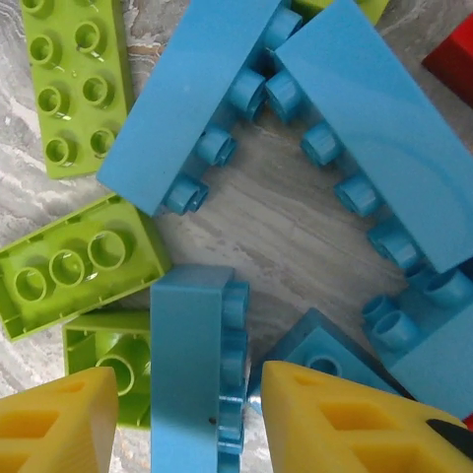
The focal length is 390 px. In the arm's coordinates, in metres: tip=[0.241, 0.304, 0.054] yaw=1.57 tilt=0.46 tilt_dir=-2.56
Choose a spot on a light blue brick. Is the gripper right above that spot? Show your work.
Light blue brick: at (189, 334)
Where the gripper would land: (196, 369)
Error right in the picture ~ -0.001 m
Error up in the picture ~ 0.010 m
Picture right, in the arm's axes = (cos(yaw), sin(yaw)) = (cos(1.57), sin(1.57)) = (0.001, 1.000)
Picture up, in the arm's axes = (-sin(yaw), cos(yaw)) = (-1.000, 0.001)
Move = error right * picture right + error up * picture up = -0.001 * (0.001, 1.000) + 0.010 * (-1.000, 0.001) = (-0.010, -0.001) m
New position = tip + move = (0.241, 0.304) + (-0.010, -0.001) = (0.231, 0.303) m
Distance to move = sqrt((-0.010)**2 + (-0.001)**2) = 0.010 m
Lined up (within 0.02 m)? 0.010 < 0.02, so yes
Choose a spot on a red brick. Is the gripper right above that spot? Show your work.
Red brick: at (468, 49)
Where the gripper would land: (196, 369)
Error right in the picture ~ 0.065 m
Error up in the picture ~ 0.078 m
Picture right, in the arm's axes = (cos(yaw), sin(yaw)) = (cos(1.57), sin(1.57)) = (0.001, 1.000)
Picture up, in the arm's axes = (-sin(yaw), cos(yaw)) = (-1.000, 0.001)
Move = error right * picture right + error up * picture up = 0.065 * (0.001, 1.000) + 0.078 * (-1.000, 0.001) = (-0.078, 0.065) m
New position = tip + move = (0.241, 0.304) + (-0.078, 0.065) = (0.163, 0.369) m
Distance to move = sqrt((-0.078)**2 + 0.065**2) = 0.102 m
Lined up (within 0.02 m)? 0.102 >= 0.02, so no
